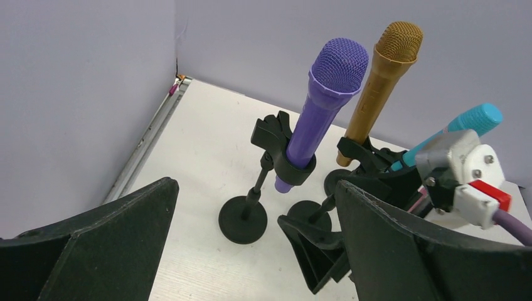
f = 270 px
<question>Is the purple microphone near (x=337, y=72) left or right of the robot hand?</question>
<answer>Right</answer>
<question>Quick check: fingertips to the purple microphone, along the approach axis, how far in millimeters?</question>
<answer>About 113 mm</answer>
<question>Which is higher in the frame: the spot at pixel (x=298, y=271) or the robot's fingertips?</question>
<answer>The robot's fingertips</answer>
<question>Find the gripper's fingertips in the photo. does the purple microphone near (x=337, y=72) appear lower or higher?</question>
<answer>Higher</answer>
